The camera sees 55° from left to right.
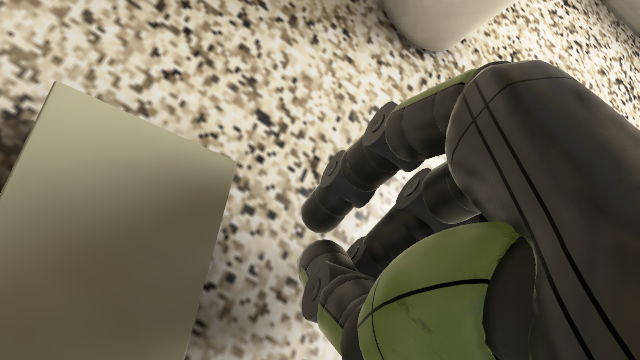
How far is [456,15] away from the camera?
29.3 centimetres

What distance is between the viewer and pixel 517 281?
9.4 cm

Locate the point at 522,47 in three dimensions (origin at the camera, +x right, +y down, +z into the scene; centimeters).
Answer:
(12.4, -8.1, 37.5)

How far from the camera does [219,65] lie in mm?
246

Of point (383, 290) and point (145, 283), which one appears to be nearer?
point (383, 290)

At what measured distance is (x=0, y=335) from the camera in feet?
0.486

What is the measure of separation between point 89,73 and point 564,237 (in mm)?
177

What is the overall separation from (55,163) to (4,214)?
1.9 centimetres

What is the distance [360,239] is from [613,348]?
0.127 metres

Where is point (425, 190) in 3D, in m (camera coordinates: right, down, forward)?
(0.031, 0.003, 0.180)

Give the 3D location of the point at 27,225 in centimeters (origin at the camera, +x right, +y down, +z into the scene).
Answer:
(-7.6, 1.2, 16.0)

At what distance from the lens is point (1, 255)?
154 millimetres

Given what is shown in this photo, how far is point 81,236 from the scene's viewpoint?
0.166m

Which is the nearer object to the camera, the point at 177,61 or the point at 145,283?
the point at 145,283

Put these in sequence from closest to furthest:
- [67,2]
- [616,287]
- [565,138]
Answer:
[616,287] < [565,138] < [67,2]

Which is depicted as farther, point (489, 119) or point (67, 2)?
point (67, 2)

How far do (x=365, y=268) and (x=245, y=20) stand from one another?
0.420 feet

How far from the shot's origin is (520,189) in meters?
0.103

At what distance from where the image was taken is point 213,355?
0.204 m

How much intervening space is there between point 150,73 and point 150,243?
0.079 meters

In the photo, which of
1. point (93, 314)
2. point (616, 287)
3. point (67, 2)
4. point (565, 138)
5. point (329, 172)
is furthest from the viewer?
point (67, 2)

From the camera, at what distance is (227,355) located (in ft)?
0.678

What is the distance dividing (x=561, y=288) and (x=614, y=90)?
0.384 m
